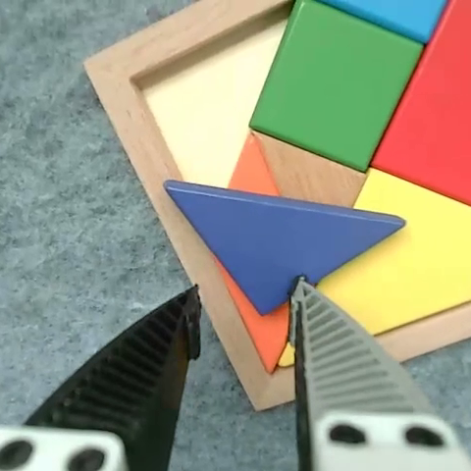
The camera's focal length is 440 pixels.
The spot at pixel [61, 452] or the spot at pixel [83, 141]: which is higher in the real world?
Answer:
The spot at pixel [61, 452].
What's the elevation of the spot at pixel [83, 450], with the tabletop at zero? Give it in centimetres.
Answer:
About 7.6 centimetres.
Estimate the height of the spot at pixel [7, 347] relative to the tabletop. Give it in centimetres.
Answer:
About 0.0 centimetres.
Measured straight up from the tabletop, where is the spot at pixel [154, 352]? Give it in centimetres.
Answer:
About 4.4 centimetres.
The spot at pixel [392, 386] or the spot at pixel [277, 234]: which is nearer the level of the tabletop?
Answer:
The spot at pixel [277, 234].
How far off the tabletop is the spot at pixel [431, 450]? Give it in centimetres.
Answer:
About 7.4 centimetres.
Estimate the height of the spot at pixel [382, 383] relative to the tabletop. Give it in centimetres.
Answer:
About 5.8 centimetres.
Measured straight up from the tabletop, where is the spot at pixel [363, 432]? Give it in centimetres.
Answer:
About 7.0 centimetres.
